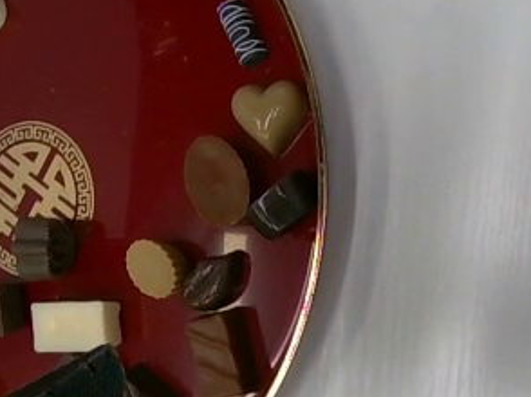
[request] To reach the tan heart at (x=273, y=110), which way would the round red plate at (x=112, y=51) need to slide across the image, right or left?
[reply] right
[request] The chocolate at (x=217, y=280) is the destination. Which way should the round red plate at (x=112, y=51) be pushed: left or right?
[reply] right
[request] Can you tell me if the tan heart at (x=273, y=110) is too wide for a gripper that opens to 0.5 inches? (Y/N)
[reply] Y
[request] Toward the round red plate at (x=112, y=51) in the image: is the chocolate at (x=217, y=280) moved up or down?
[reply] up
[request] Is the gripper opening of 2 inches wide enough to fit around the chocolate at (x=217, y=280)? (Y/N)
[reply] Y
